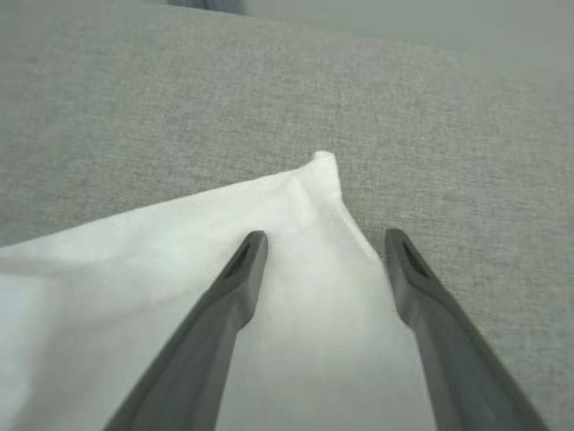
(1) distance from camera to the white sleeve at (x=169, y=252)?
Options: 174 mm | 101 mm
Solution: 101 mm
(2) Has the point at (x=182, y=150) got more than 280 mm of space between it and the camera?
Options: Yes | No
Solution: No
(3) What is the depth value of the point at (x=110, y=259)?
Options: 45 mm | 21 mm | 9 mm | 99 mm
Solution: 99 mm
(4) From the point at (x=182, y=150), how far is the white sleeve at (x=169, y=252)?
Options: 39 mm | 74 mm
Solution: 39 mm
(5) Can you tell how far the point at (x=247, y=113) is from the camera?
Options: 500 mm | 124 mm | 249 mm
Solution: 124 mm
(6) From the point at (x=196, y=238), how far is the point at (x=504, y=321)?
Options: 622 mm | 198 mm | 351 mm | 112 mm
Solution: 112 mm
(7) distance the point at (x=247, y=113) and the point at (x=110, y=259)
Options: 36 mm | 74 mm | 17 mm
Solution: 74 mm
